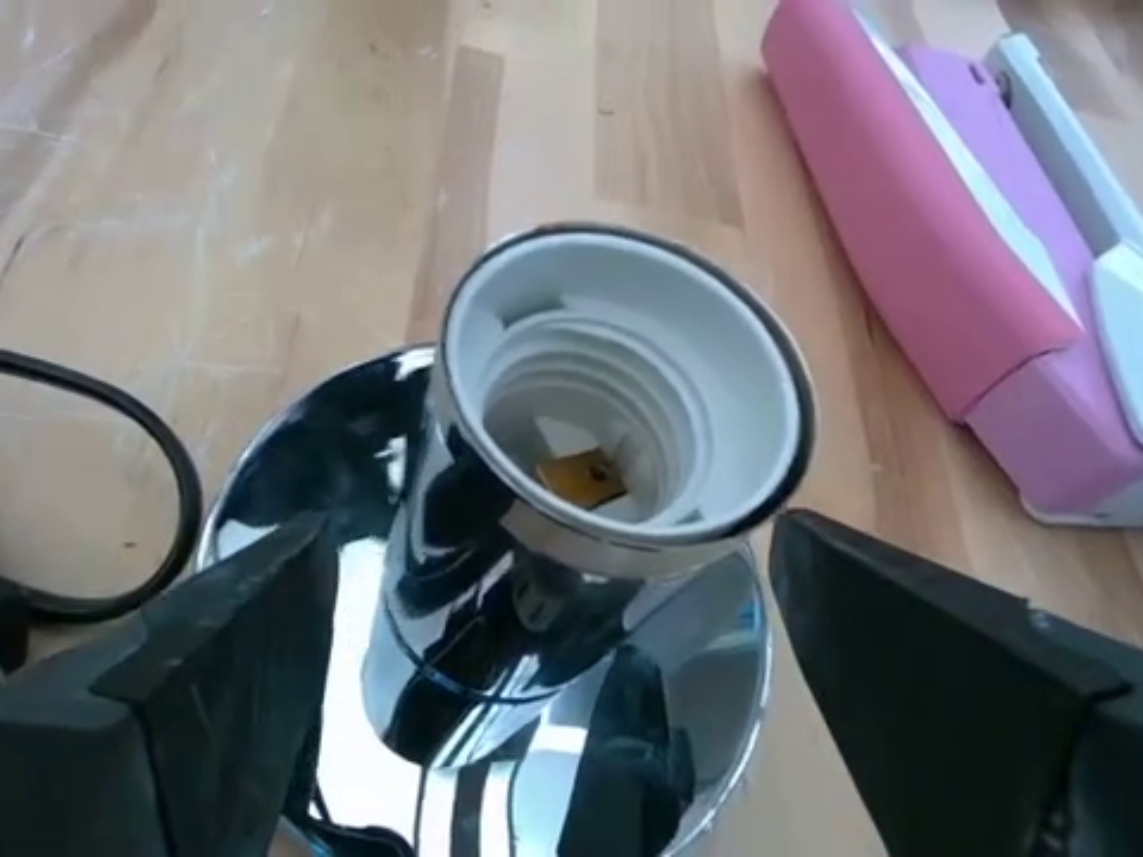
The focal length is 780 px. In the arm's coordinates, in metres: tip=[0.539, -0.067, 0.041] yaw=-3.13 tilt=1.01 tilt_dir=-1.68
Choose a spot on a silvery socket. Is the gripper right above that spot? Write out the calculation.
Silvery socket: pixel (615, 477)
Where the gripper would land: (555, 558)
Error right in the picture ~ 0.005 m
Error up in the picture ~ 0.005 m
Picture right, in the arm's axes = (cos(yaw), sin(yaw)) = (cos(-3.13), sin(-3.13)) = (-1.000, -0.012)
Picture up, in the arm's axes = (-sin(yaw), cos(yaw)) = (0.012, -1.000)
Move = error right * picture right + error up * picture up = 0.005 * (-1.000, -0.012) + 0.005 * (0.012, -1.000) = (-0.005, -0.005) m
New position = tip + move = (0.539, -0.067) + (-0.005, -0.005) = (0.534, -0.072) m
Length of the move = sqrt((-0.005)**2 + (-0.005)**2) = 0.007 m
Lined up (within 0.02 m)? 0.007 < 0.02, so yes
